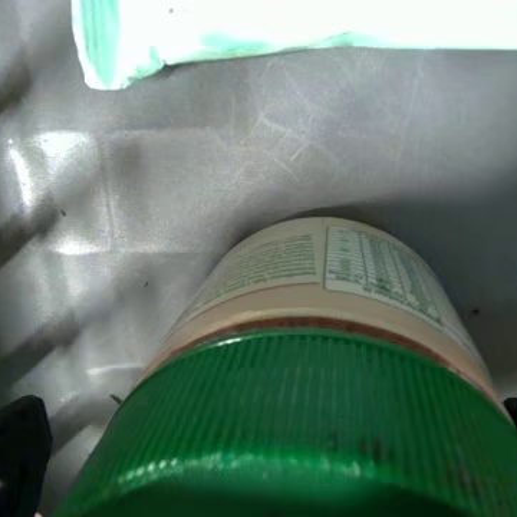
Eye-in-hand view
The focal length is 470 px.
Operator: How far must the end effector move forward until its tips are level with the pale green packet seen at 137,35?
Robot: Roughly 34 mm.
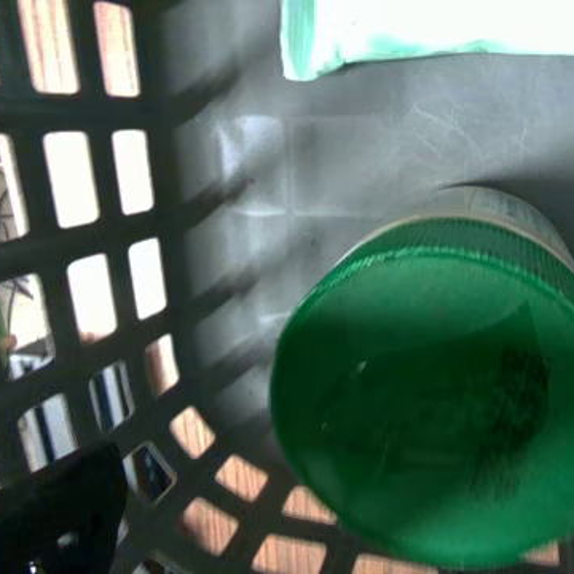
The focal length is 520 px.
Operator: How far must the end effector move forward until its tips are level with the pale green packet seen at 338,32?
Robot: Roughly 87 mm.
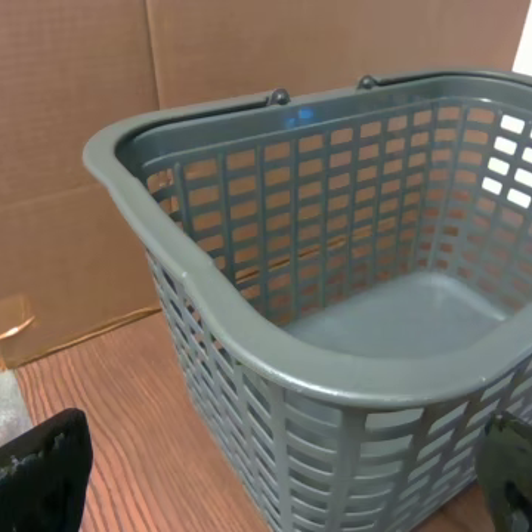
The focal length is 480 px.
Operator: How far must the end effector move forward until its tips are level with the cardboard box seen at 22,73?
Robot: Roughly 343 mm.
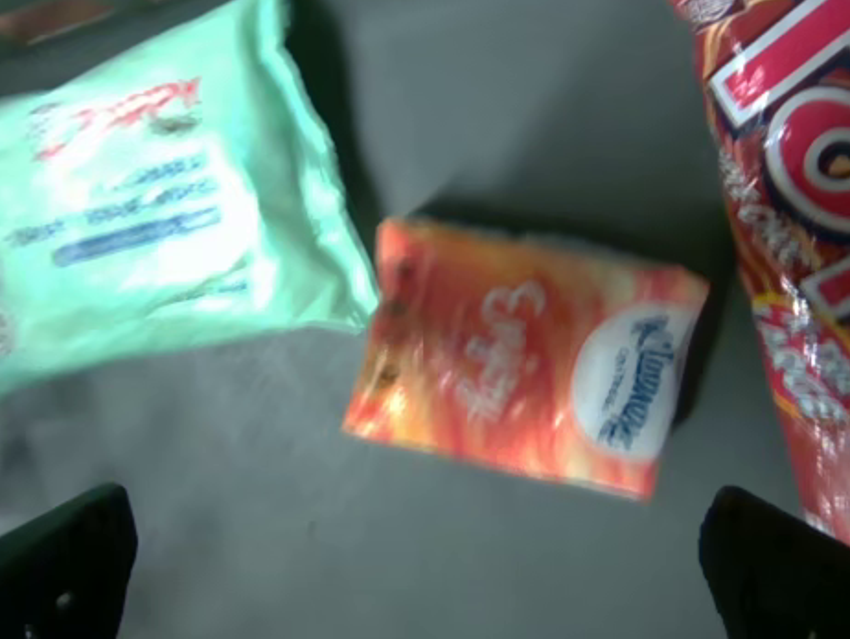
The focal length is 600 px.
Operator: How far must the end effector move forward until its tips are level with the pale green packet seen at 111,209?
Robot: Roughly 75 mm.
